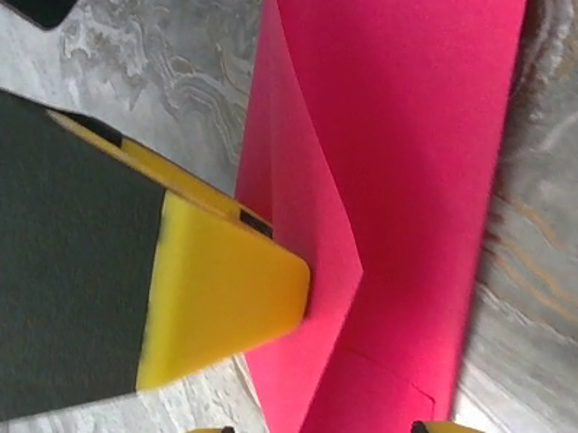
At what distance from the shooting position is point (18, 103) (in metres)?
0.10

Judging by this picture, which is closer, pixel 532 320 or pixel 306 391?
pixel 532 320

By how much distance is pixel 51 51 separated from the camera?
0.32m

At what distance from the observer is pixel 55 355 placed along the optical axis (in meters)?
0.10

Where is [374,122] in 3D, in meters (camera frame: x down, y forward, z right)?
(-0.023, 0.139, 0.021)

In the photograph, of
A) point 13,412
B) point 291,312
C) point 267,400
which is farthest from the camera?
point 267,400

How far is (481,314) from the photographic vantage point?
119 mm

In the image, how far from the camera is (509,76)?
0.11 m

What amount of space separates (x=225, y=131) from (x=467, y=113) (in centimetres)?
9.5

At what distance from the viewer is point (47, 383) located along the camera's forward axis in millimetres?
98

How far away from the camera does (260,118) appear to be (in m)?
0.17

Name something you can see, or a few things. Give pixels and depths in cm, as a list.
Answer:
- paper [409,106]: 13.1 cm

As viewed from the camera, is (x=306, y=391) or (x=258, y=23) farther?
(x=258, y=23)

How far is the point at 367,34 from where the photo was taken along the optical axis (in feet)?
0.46

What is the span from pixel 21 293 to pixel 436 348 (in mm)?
85

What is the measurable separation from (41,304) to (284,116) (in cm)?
7.2

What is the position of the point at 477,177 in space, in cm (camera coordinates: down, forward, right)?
(-0.8, 11.8, 4.0)

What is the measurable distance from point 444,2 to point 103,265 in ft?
0.30
